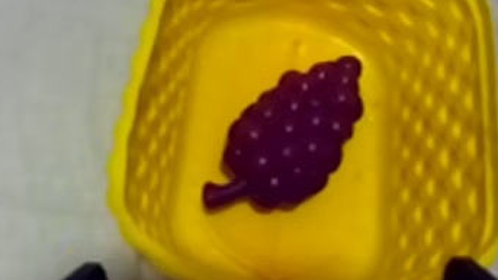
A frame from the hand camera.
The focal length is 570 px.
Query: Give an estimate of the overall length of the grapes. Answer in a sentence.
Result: Physically, the grapes is about 3.7 inches in length.
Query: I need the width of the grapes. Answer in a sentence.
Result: Width-wise, the grapes comes in at 2.5 inches.
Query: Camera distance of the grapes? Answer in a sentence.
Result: The grapes appears at a camera distance of 12.3 inches.
